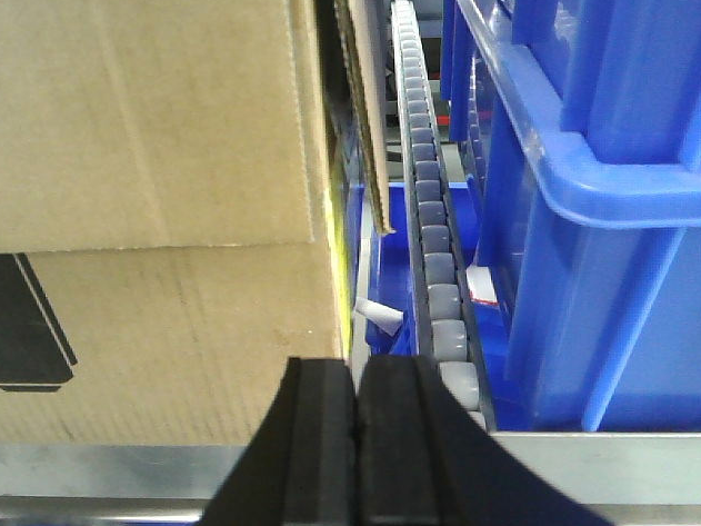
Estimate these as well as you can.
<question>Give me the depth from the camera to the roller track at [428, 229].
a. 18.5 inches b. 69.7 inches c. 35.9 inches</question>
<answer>a</answer>
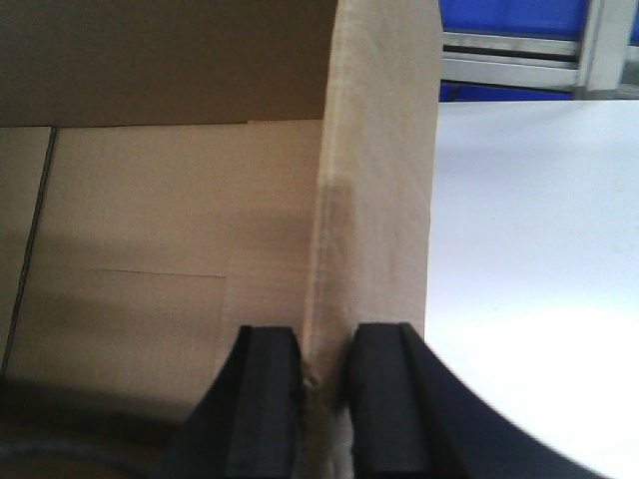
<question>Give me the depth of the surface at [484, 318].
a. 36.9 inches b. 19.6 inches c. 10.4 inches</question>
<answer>b</answer>
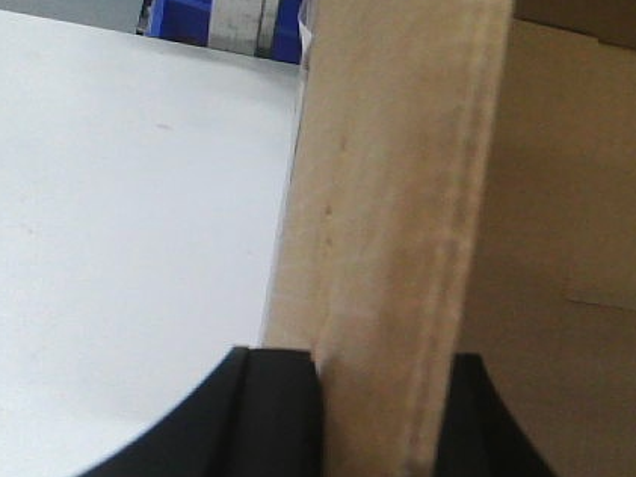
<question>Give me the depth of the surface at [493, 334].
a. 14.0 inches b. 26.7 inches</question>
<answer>a</answer>
